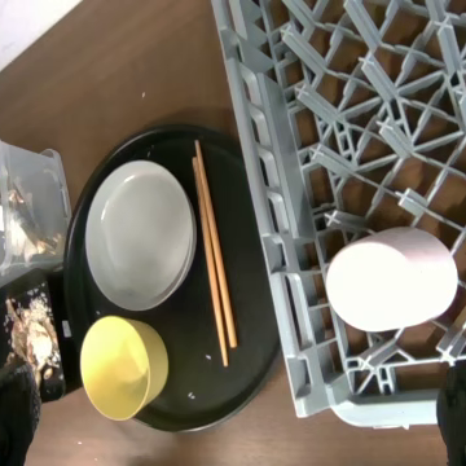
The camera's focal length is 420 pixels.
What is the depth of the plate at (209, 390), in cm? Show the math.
Physical size ≈ 35.9 cm
Opposite edges: (133, 137), (197, 429)
Size in the image = √((197 - 133)² + (429 - 137)²) = 299 px
Distance = focal length × physical size / size in the image = 420 × 35.9 / 299 = 50.4 cm
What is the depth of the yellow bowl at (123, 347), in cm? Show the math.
Physical size ≈ 11.5 cm
Opposite edges: (124, 319), (124, 420)
Size in the image = 420 - 319 = 101 px
Distance = focal length × physical size / size in the image = 420 × 11.5 / 101 = 47.8 cm
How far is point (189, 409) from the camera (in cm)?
48.7
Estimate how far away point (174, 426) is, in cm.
48.5
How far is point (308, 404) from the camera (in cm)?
31.7
